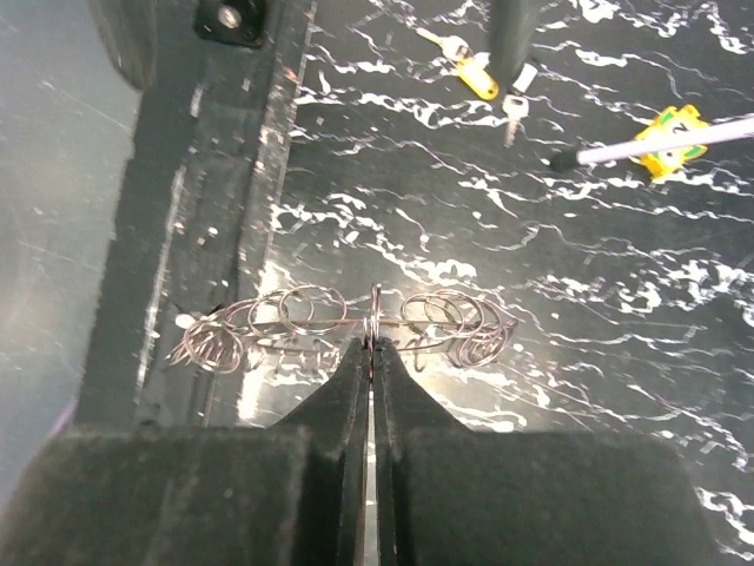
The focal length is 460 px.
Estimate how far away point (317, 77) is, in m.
0.461
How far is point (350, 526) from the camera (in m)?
0.060
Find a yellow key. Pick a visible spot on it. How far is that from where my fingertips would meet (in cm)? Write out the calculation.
Where the fingertips would meet: at (372, 349), depth ~ 14.9 cm
Yellow key: at (473, 73), depth ~ 46.4 cm
Ahead = object depth - fingertip depth = 46.4 - 14.9 = 31.5 cm
Right of the fingertips ~ 9.8 cm
Down from the fingertips ~ -23.6 cm
Distance = sqrt(ahead**2 + right**2 + down**2) = sqrt(31.5**2 + 9.8**2 + (-23.6)**2) = 40.6 cm
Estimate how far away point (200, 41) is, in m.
0.459
